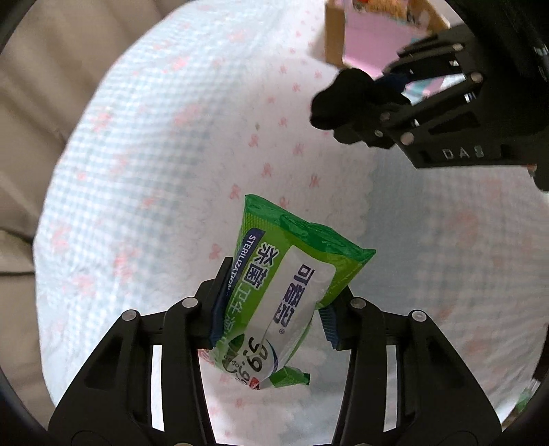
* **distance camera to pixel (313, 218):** 19cm
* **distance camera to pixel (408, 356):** 5cm
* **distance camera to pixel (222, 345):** 8cm
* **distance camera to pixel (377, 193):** 19cm
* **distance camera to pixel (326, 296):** 8cm
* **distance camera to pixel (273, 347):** 8cm
